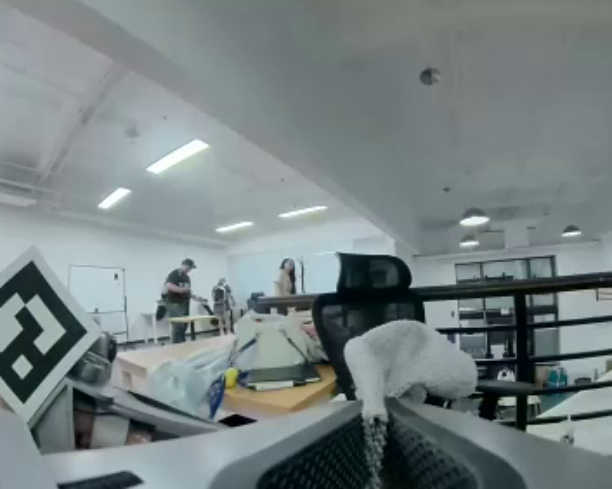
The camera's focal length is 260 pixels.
what depth is the chair seen at (373, 278) at
(A) 93.9 cm
(B) 31.3 cm
(C) 54.2 cm
A
Measure how far the spot at pixel (520, 314) and the cloth seen at (403, 361) are from each other.
(A) 221.4 cm
(B) 133.7 cm
(C) 366.9 cm
B
Depth reading at the cloth seen at (403, 361)?
(A) 10.4 cm
(B) 48.8 cm
(C) 22.5 cm
A
How far into the scene is the spot at pixel (541, 179), counting from the camera?
(A) 252.7 cm
(B) 376.3 cm
B
What is the depth value of the spot at pixel (519, 122)?
(A) 278.4 cm
(B) 162.3 cm
(C) 94.6 cm
(D) 477.4 cm
A
Checking: how far is the spot at pixel (541, 179) from the chair seen at (373, 278)?
(A) 873.9 cm
(B) 532.1 cm
B
Tell me the distance from the camera to the spot at pixel (269, 325).
(A) 143.6 cm
(B) 88.6 cm
(C) 232.8 cm
(D) 377.3 cm
B
How long would a straight line from the spot at pixel (364, 137) to the spot at pixel (269, 325) be?
(A) 213.2 cm
(B) 298.6 cm
(C) 108.6 cm
(D) 152.2 cm
B
